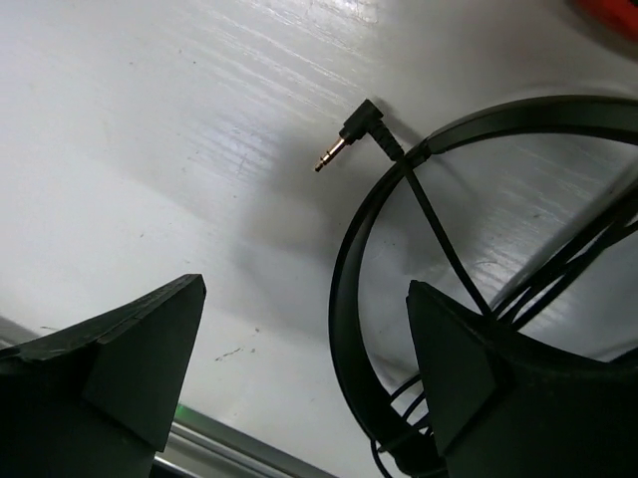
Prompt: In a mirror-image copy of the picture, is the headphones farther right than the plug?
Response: no

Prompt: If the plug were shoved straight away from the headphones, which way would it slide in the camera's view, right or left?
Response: left

